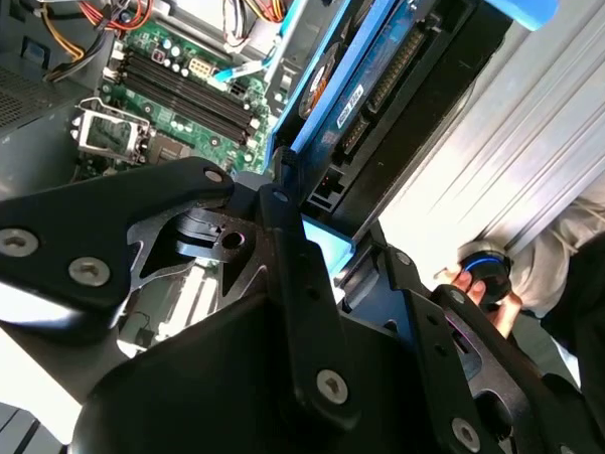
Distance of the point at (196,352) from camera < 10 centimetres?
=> Yep.
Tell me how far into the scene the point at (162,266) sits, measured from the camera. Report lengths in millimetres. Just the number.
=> 101
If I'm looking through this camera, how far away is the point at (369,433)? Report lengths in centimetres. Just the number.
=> 6.9
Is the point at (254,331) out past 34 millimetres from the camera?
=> Yep.
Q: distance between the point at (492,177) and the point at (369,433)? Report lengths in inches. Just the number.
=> 17.6
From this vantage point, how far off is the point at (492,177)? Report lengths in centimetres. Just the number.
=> 45.4
